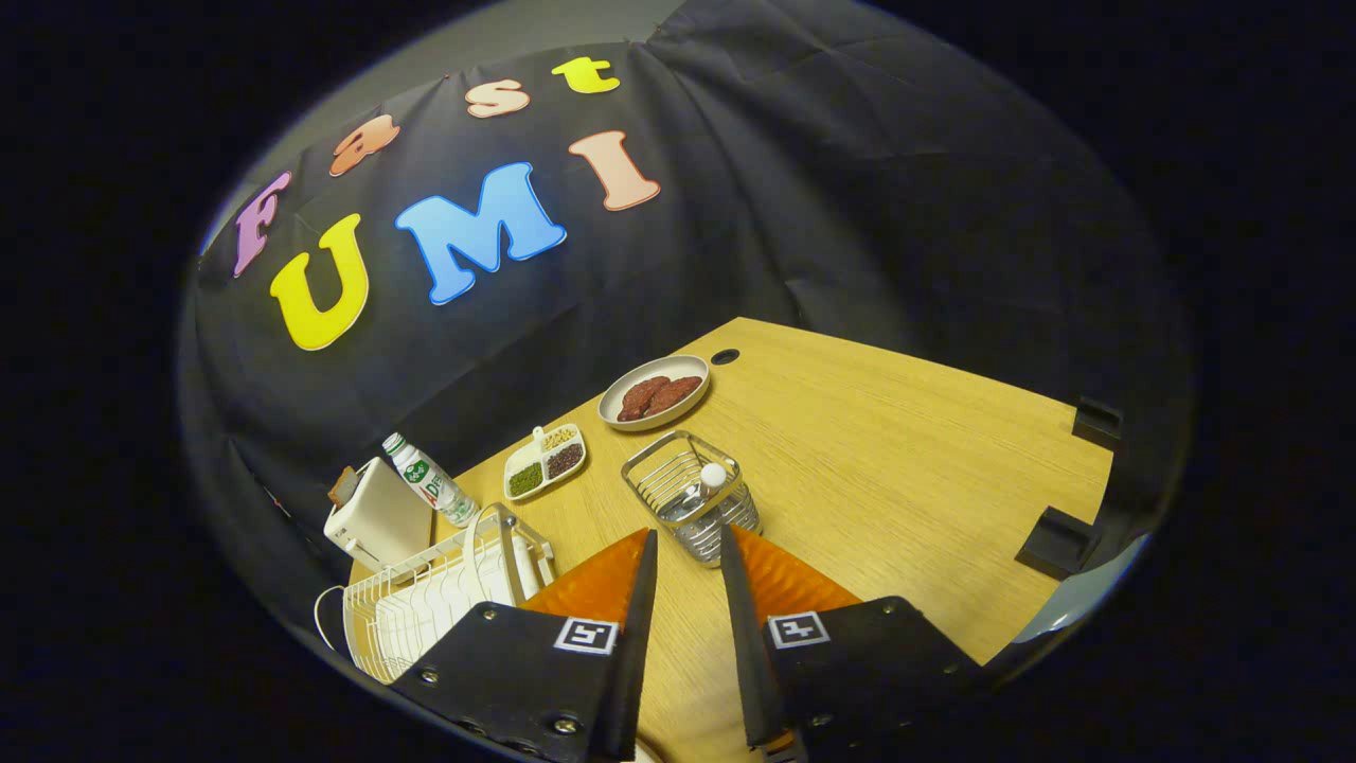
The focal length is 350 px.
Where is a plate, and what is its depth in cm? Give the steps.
Pixel: (675, 367)
Edges: (602, 420), (708, 367)
Apparent span = √((708 - 602)² + (420 - 367)²) = 119 px
Real span ≈ 20.6 cm
Depth = focal length × real span / apparent span = 350 × 20.6 / 119 = 60.6 cm
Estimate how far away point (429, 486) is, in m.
0.380
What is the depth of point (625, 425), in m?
0.501
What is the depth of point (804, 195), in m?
0.701
